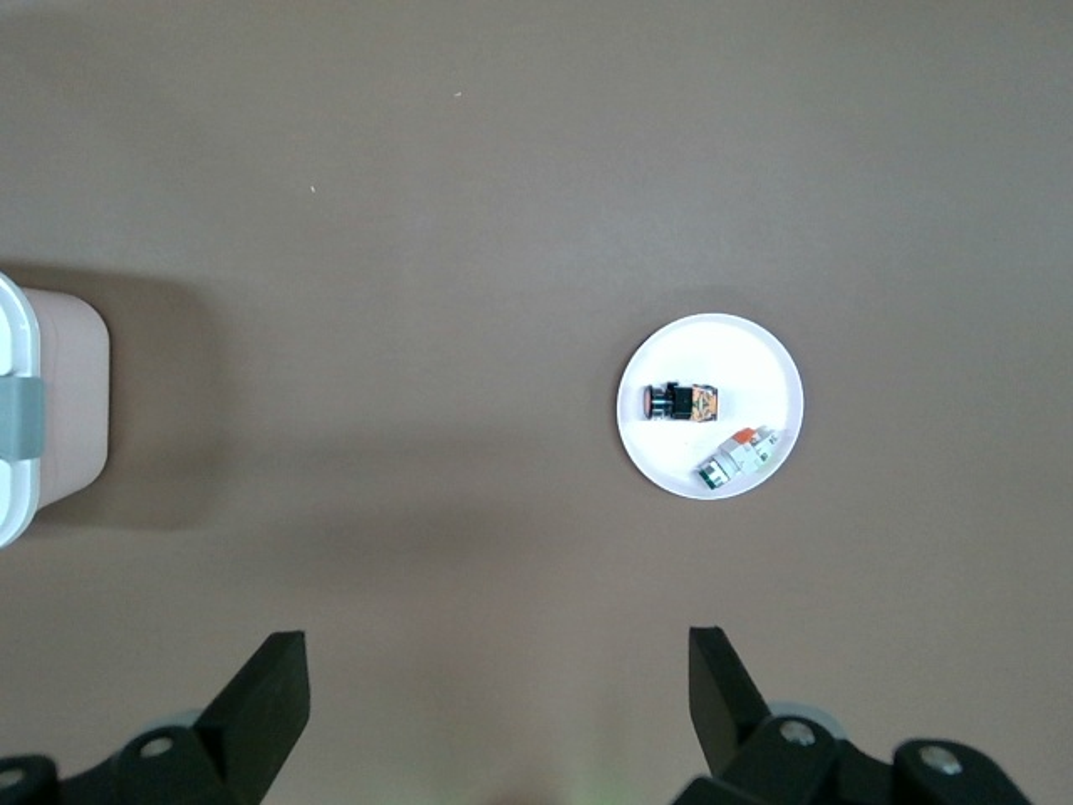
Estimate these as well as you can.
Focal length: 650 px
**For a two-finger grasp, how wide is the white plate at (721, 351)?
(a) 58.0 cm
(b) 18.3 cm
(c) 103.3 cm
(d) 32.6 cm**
(b)

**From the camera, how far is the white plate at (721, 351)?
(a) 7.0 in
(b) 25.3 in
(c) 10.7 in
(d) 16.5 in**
(b)

